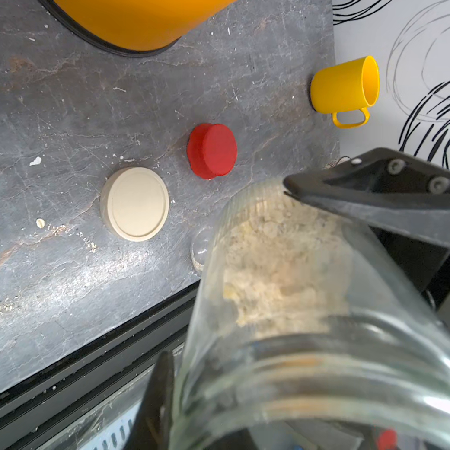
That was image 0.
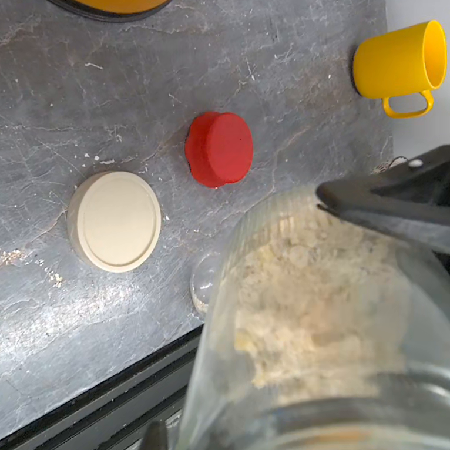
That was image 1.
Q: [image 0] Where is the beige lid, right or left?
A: left
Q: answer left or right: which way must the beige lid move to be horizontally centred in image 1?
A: right
